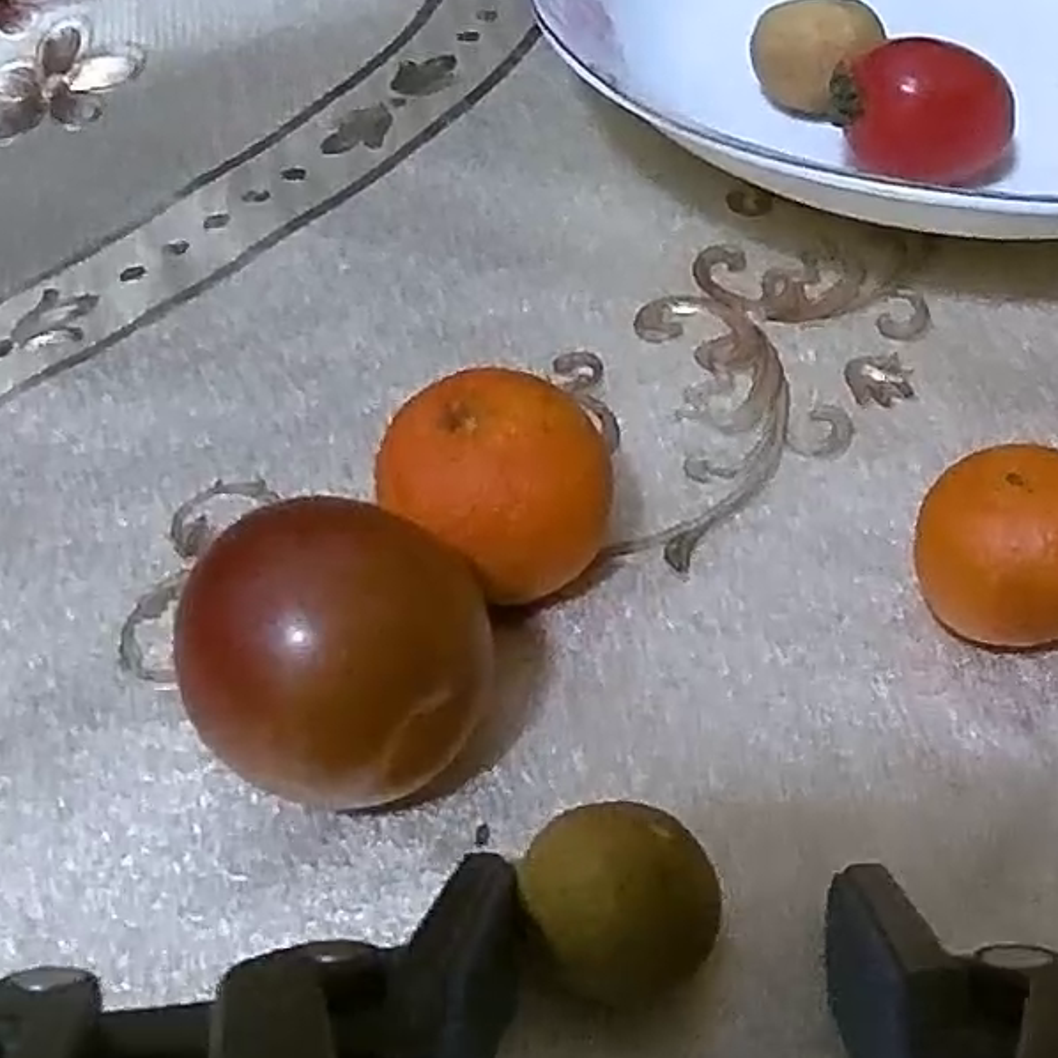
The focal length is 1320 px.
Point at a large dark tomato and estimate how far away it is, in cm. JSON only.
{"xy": [331, 650], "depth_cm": 15.1}
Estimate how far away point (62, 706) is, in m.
0.183
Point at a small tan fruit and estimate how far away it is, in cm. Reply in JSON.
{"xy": [814, 52], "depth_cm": 24.4}
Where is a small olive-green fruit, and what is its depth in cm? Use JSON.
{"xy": [620, 901], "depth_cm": 14.4}
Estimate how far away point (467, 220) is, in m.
0.251
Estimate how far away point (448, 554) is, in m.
0.168
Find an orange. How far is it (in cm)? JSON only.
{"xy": [496, 508], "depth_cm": 17.9}
